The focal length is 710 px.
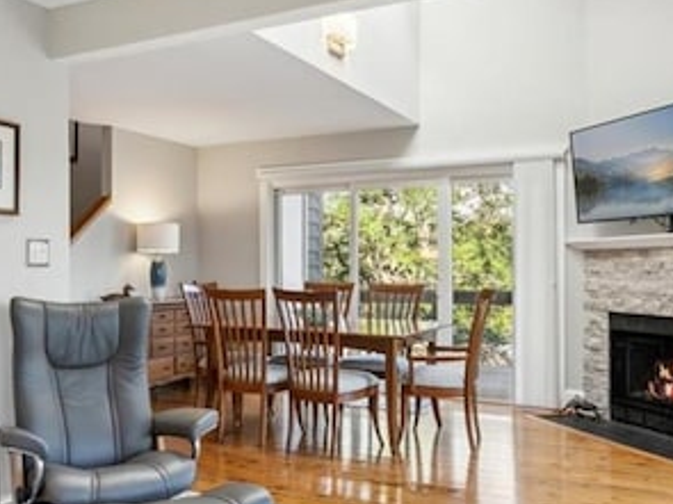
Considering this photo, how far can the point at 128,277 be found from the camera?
20.3 feet

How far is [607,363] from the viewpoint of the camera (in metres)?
5.50

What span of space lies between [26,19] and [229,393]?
2765 millimetres

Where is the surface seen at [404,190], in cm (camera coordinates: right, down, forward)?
(62, -57, 663)

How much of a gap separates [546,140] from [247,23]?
12.1ft

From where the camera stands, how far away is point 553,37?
5.91m

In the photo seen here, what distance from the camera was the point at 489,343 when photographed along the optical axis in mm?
6199

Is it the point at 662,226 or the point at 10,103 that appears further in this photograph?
the point at 662,226

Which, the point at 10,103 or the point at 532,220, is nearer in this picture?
the point at 10,103

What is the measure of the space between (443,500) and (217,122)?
3.71 metres

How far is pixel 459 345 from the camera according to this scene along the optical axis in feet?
20.6

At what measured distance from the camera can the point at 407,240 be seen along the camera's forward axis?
6587 millimetres

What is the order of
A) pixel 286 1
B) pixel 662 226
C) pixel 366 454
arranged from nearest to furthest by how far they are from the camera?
pixel 286 1 < pixel 366 454 < pixel 662 226

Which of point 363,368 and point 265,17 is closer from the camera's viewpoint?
point 265,17

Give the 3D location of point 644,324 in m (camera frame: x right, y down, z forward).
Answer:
(2.17, 0.52, 5.14)

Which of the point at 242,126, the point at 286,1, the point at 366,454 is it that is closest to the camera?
the point at 286,1

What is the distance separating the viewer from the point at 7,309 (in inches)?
120

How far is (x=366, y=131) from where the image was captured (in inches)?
259

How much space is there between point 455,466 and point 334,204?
133 inches

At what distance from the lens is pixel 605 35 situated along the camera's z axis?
223 inches

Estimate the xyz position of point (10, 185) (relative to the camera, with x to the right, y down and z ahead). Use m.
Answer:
(-1.45, -0.29, 3.08)

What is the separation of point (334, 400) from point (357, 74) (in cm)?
234

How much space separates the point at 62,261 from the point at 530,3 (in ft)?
14.7
